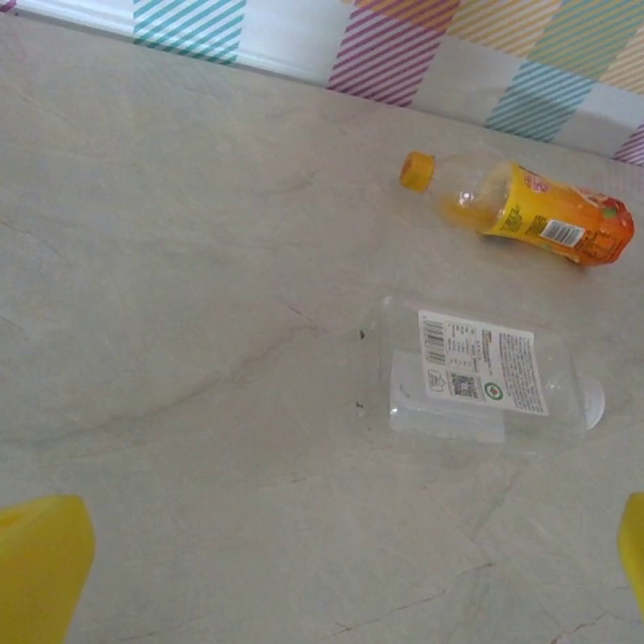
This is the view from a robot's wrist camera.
Q1. In normalised coordinates running from -1 at the left edge to +1 at the right edge, is the white-labelled bottle seen at (x=480, y=383)'s horizontal coordinate negative or positive?
(1) positive (2) negative
A1. (1)

Q2. Where would you grab the orange bottle seen at (x=540, y=215), its right or left side, to pull it in toward the middle of the image?
(1) right (2) left
A2. (2)

